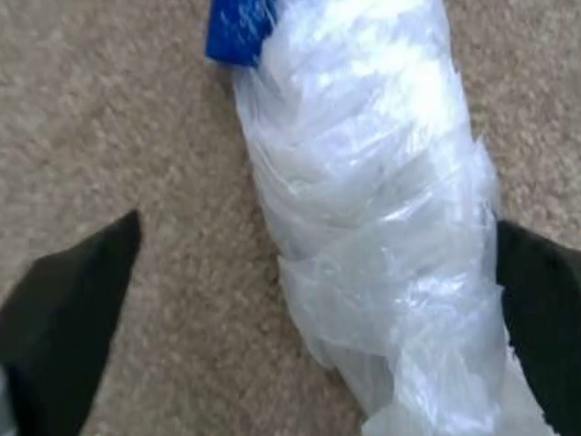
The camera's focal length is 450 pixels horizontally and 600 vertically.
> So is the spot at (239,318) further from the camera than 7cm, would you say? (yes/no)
Yes
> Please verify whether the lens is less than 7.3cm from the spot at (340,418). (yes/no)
No
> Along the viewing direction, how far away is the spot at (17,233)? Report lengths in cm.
11.4cm
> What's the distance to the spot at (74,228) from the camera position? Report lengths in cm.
11.7cm
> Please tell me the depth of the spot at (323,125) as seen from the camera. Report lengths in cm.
10.6cm
